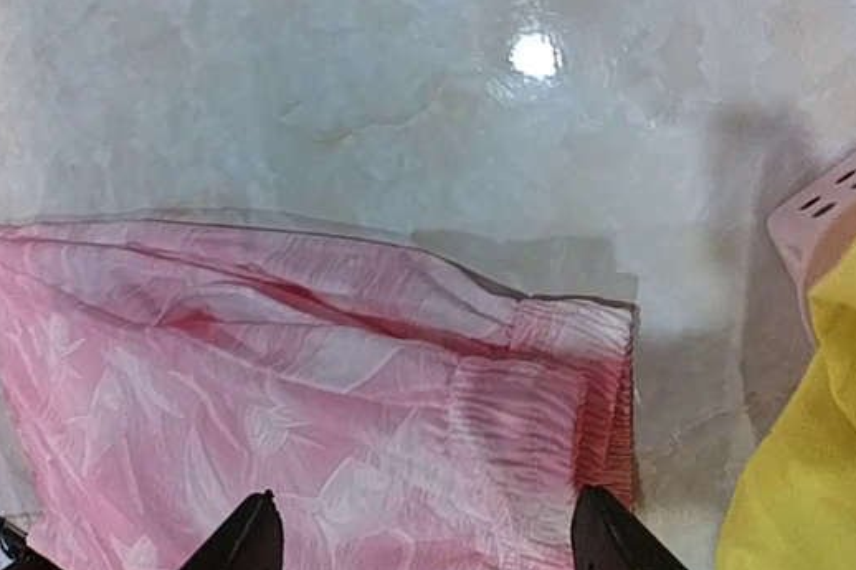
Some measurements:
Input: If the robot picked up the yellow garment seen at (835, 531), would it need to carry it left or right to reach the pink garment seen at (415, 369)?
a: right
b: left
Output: b: left
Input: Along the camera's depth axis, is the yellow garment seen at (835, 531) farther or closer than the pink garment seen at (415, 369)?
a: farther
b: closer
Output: b: closer
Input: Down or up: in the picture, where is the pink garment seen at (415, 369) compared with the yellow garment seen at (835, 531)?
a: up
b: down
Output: a: up
